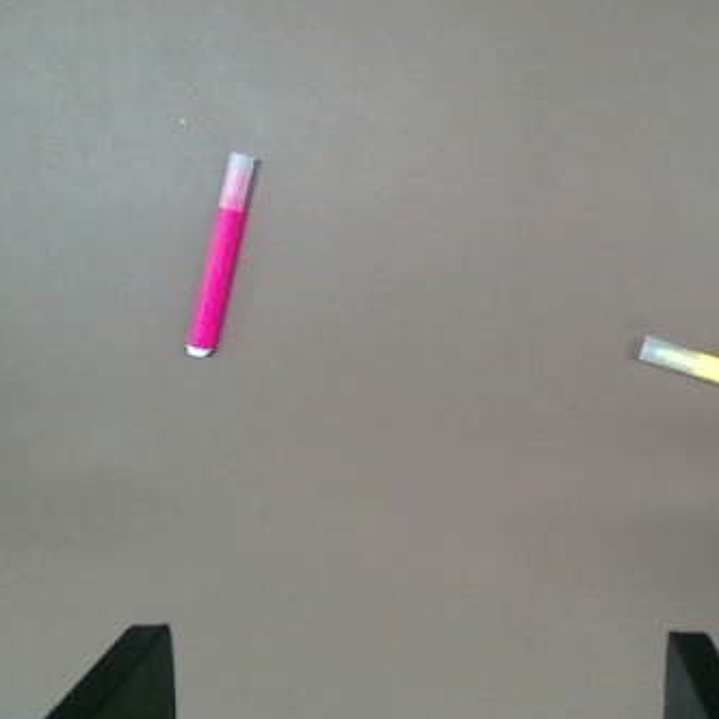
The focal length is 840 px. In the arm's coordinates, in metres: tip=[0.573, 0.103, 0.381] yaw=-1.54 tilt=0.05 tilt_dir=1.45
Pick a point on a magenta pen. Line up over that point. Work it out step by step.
Magenta pen: at (230, 217)
Going straight down, the gripper lands at: (493, 372)
Error right in the picture ~ -0.166 m
Error up in the picture ~ 0.103 m
Picture right, in the arm's axes = (cos(yaw), sin(yaw)) = (cos(-1.54), sin(-1.54)) = (0.031, -1.000)
Picture up, in the arm's axes = (-sin(yaw), cos(yaw)) = (1.000, 0.031)
Move = error right * picture right + error up * picture up = -0.166 * (0.031, -1.000) + 0.103 * (1.000, 0.031) = (0.098, 0.169) m
Goal = tip + move = (0.573, 0.103) + (0.098, 0.169) = (0.671, 0.272) m
Length of the move = sqrt(0.098**2 + 0.169**2) = 0.195 m
Lined up before moving (within 0.02 m)? 0.195 >= 0.02, so no
